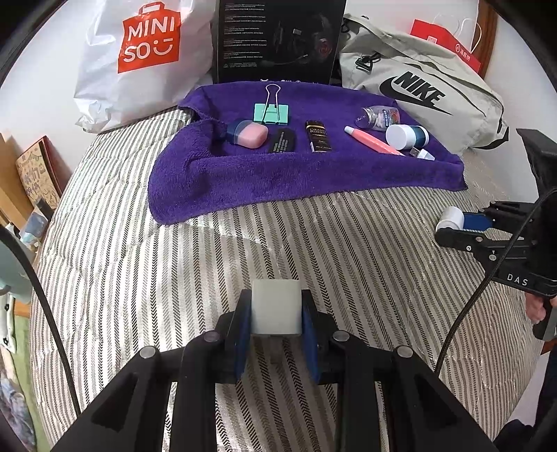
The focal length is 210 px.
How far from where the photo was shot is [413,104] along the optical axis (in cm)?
26.7

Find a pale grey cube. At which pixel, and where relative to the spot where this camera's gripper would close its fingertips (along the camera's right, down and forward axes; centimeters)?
[276, 306], offset (0.1, -0.3, -2.8)

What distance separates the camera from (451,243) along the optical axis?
0.15 metres

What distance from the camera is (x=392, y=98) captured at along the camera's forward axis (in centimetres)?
28.4

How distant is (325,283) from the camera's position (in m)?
0.14

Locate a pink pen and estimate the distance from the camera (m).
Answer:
(372, 138), 0.221 m

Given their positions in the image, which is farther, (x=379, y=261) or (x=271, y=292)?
(x=379, y=261)

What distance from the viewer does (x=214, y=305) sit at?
124 mm

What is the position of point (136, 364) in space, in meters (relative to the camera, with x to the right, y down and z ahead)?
(-0.050, 0.045, 0.056)

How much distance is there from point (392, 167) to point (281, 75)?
10.92 inches

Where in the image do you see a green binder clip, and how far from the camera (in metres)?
[272, 111], 0.227 metres

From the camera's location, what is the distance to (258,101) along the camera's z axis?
26.1 cm

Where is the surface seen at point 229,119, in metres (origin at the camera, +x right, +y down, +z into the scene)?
(-0.057, -0.153, 0.233)

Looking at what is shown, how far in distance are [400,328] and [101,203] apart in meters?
0.28

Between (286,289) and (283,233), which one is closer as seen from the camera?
(286,289)

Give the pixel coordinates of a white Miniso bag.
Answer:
(139,56)

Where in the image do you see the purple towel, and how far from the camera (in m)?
(243, 173), 0.147 m

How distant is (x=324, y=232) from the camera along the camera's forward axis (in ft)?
0.53

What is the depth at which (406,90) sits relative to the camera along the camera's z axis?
25.7 centimetres

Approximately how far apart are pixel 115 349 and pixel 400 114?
1.532 ft

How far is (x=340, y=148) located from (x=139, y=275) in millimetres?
231

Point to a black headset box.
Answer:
[278,38]
